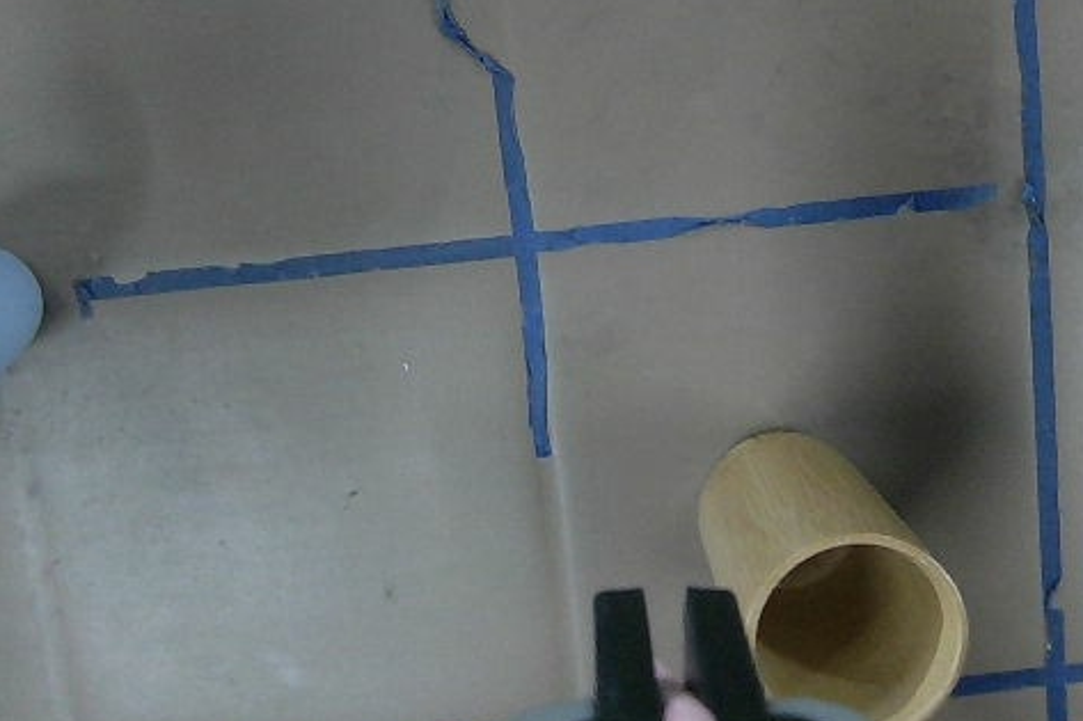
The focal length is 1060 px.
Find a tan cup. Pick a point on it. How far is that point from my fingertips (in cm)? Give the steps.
Where the fingertips would meet: at (666, 665), depth ~ 16.0 cm
Tan cup: at (852, 616), depth ~ 45.9 cm
Forward = object depth - fingertip depth = 45.9 - 16.0 = 29.9 cm
Right of the fingertips ~ 10.1 cm
Down from the fingertips ~ 9.2 cm
Total distance = sqrt(forward**2 + right**2 + down**2) = sqrt(29.9**2 + 10.1**2 + 9.2**2) = 32.9 cm
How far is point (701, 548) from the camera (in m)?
0.51
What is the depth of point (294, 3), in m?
0.47
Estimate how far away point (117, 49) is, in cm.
47.4
